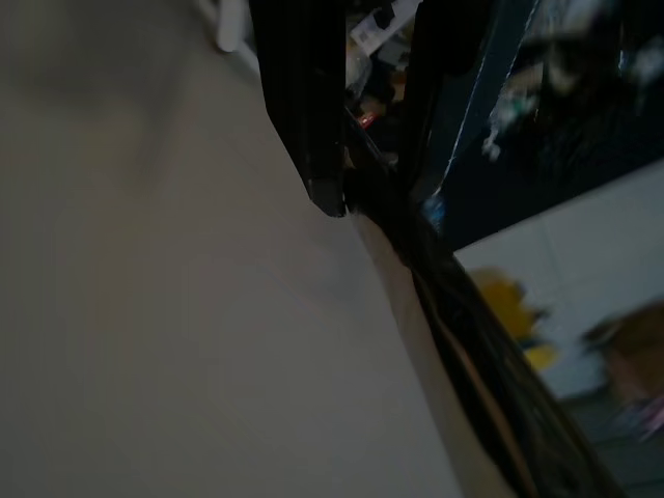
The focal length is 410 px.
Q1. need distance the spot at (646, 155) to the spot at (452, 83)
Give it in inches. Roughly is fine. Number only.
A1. 48

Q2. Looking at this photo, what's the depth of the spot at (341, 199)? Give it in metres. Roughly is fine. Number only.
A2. 0.09

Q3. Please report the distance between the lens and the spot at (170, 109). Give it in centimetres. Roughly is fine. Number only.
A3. 42

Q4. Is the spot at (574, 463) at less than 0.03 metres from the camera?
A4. no

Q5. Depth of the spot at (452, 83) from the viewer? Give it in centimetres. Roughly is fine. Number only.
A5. 6

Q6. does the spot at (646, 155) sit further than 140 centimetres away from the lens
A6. no

